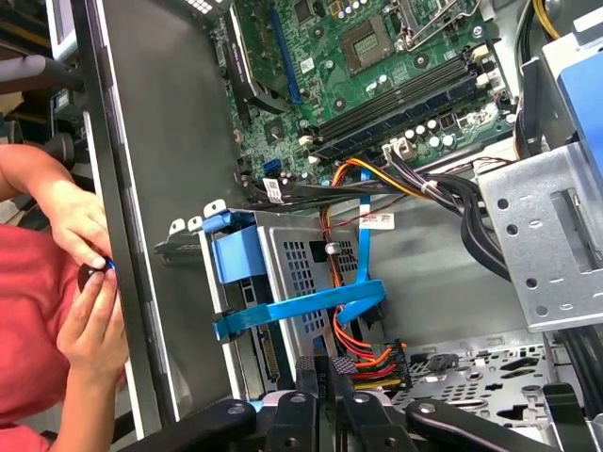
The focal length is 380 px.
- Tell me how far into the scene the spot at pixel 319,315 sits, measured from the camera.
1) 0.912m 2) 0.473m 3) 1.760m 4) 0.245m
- 4)
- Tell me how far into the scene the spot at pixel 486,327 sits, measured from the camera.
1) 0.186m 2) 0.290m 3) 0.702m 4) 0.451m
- 2)
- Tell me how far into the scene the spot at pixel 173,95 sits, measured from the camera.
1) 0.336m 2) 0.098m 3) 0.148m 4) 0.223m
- 1)
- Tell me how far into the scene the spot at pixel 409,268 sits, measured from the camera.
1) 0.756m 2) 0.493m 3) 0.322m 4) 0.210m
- 3)
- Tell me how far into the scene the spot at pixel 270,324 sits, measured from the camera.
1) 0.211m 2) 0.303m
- 1)
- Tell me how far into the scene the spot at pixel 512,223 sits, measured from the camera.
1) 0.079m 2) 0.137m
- 2)
